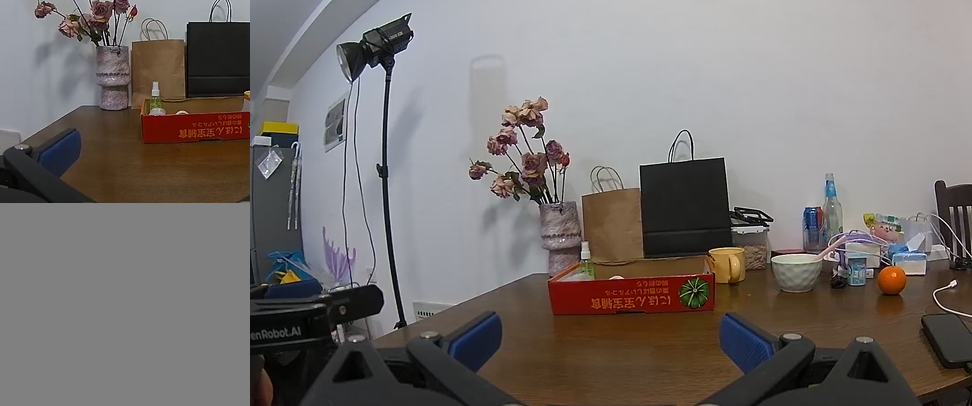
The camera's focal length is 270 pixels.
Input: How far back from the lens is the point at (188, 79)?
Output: approximately 38 inches
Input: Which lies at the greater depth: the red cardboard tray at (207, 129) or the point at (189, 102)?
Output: the point at (189, 102)
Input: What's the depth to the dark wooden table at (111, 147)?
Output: approximately 25 inches
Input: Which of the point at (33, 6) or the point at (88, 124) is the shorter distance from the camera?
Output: the point at (88, 124)
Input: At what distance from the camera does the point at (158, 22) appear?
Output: approximately 42 inches
